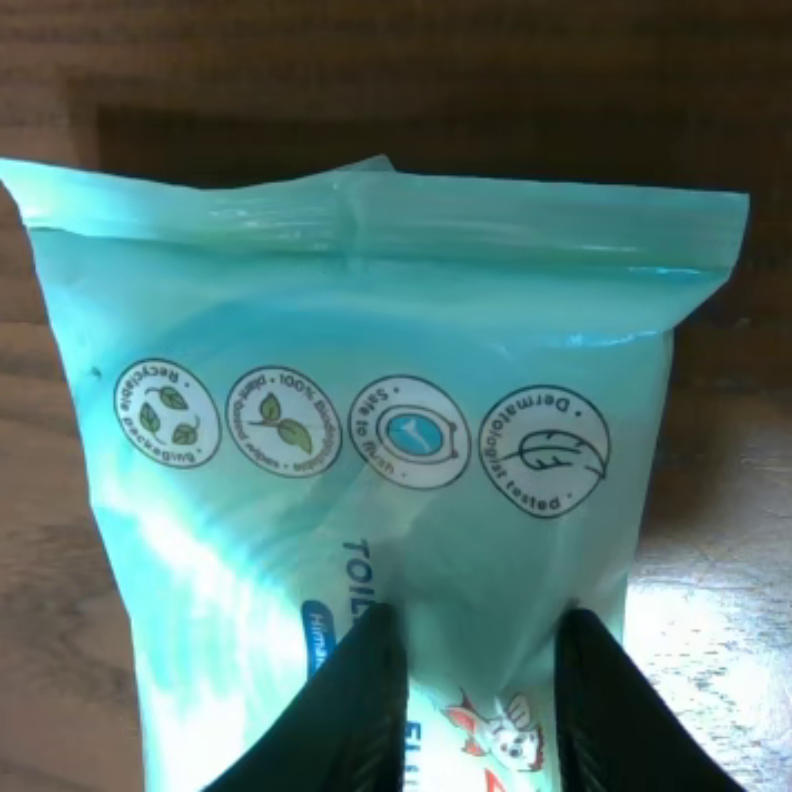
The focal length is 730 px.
Where's the pale green packet relative to the claw, left or right?
left
How far above or below the gripper's pointing line does the pale green packet sit in the in-hand camera (cm)?
up: 4.2 centimeters
